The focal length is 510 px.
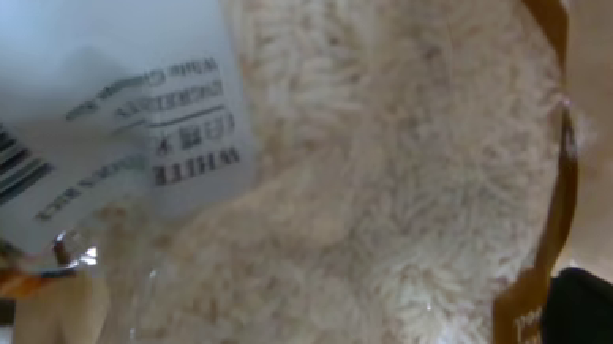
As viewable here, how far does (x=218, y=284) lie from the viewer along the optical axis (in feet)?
0.271

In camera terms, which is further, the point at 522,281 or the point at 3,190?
the point at 522,281

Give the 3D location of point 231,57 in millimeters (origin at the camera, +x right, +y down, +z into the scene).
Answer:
(-10, -15, 67)

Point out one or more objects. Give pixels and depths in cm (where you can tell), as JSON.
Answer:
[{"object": "white barcode label", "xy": [56, 86], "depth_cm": 5.9}, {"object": "rice pouch", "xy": [402, 166]}]

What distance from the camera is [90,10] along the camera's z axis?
58 millimetres

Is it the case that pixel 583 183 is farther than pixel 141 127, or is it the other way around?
pixel 583 183

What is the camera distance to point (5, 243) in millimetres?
71

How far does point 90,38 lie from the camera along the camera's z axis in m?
0.059

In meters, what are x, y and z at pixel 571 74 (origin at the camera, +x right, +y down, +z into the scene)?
(0.050, -0.019, 0.104)

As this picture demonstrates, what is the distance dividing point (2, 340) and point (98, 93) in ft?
0.217

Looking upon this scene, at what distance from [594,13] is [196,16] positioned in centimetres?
7.9

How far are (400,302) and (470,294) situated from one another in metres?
0.014

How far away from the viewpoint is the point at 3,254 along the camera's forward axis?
7.2cm

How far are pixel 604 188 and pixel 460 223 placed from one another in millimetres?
38

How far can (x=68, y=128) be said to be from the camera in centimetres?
6.4

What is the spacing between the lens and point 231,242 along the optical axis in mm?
81

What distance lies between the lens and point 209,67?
66 mm
